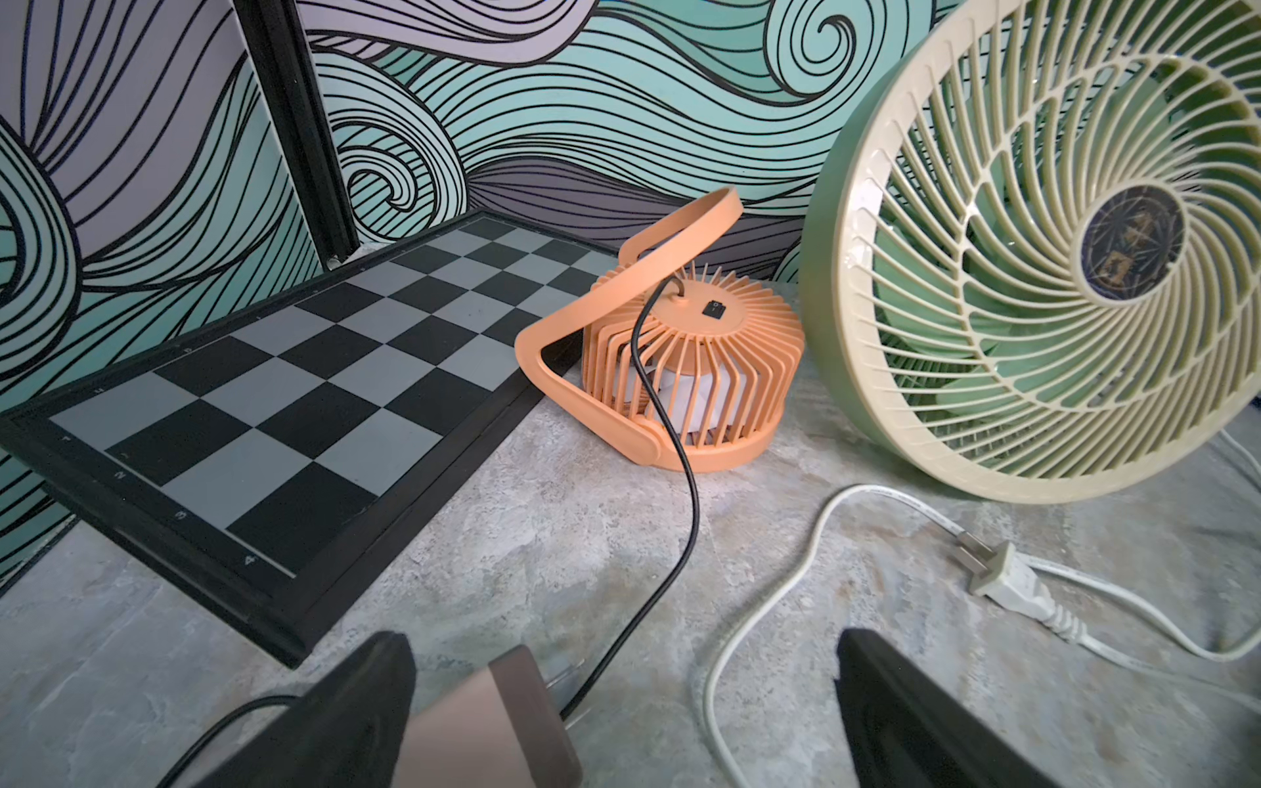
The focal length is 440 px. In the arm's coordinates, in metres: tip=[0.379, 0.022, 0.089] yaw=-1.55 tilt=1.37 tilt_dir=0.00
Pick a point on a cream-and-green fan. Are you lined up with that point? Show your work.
Cream-and-green fan: at (1031, 244)
Going straight down, the gripper lands at: (603, 765)
Offset right in the picture ≈ 0.173 m
Offset up in the picture ≈ 0.142 m
Picture right, in the arm's axes = (cos(yaw), sin(yaw)) = (cos(-1.55), sin(-1.55)) = (0.021, -1.000)
Picture up, in the arm's axes = (-sin(yaw), cos(yaw)) = (1.000, 0.021)
Move = offset right × picture right + offset up × picture up = 0.173 × (0.021, -1.000) + 0.142 × (1.000, 0.021) = (0.146, -0.170) m
Target = tip + move = (0.379, 0.022) + (0.146, -0.170) = (0.525, -0.148) m
Length of the move = √(0.146² + (-0.170)²) = 0.224 m
Lined up (within 0.02 m)? 0.224 ≥ 0.02, so no
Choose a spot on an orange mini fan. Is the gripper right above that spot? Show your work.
Orange mini fan: at (720, 340)
Going straight down, the gripper lands at: (603, 765)
Offset right in the picture ≈ 0.051 m
Offset up in the picture ≈ 0.150 m
Picture right, in the arm's axes = (cos(yaw), sin(yaw)) = (cos(-1.55), sin(-1.55)) = (0.021, -1.000)
Picture up, in the arm's axes = (-sin(yaw), cos(yaw)) = (1.000, 0.021)
Move = offset right × picture right + offset up × picture up = 0.051 × (0.021, -1.000) + 0.150 × (1.000, 0.021) = (0.151, -0.048) m
Target = tip + move = (0.379, 0.022) + (0.151, -0.048) = (0.530, -0.026) m
Length of the move = √(0.151² + (-0.048)²) = 0.158 m
Lined up (within 0.02 m)? 0.158 ≥ 0.02, so no
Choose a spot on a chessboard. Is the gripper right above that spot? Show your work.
Chessboard: at (265, 452)
Going straight down, the gripper lands at: (603, 765)
Offset right in the picture ≈ -0.143 m
Offset up in the picture ≈ 0.086 m
Picture right, in the arm's axes = (cos(yaw), sin(yaw)) = (cos(-1.55), sin(-1.55)) = (0.021, -1.000)
Picture up, in the arm's axes = (-sin(yaw), cos(yaw)) = (1.000, 0.021)
Move = offset right × picture right + offset up × picture up = -0.143 × (0.021, -1.000) + 0.086 × (1.000, 0.021) = (0.083, 0.145) m
Target = tip + move = (0.379, 0.022) + (0.083, 0.145) = (0.462, 0.167) m
Length of the move = √(0.083² + 0.145²) = 0.167 m
Lined up (within 0.02 m)? 0.167 ≥ 0.02, so no
